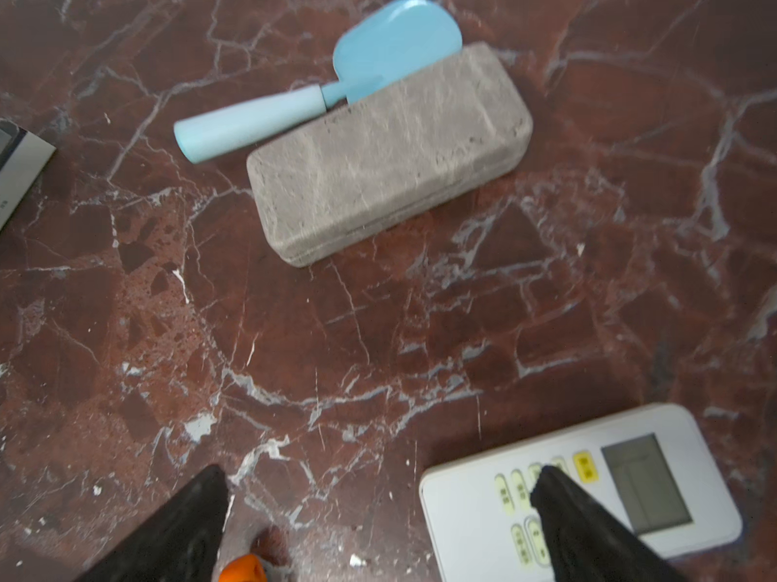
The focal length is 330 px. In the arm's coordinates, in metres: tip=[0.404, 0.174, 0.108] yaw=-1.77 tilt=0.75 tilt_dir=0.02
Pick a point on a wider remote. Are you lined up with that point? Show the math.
Wider remote: at (644, 484)
Going straight down, the gripper lands at: (407, 435)
Error right in the image ≈ 0.113 m
Error up in the image ≈ -0.018 m
Image right, in the arm's axes = (cos(yaw), sin(yaw)) = (cos(-1.77), sin(-1.77)) = (-0.198, -0.980)
Image up, in the arm's axes = (-sin(yaw), cos(yaw)) = (0.980, -0.198)
Move = error right × image right + error up × image up = 0.113 × (-0.198, -0.980) + (-0.018) × (0.980, -0.198) = (-0.040, -0.107) m
Goal = tip + move = (0.404, 0.174) + (-0.040, -0.107) = (0.364, 0.067) m
Length of the move = √((-0.040)² + (-0.107)²) = 0.114 m
Lined up (within 0.02 m)? 0.114 ≥ 0.02, so no
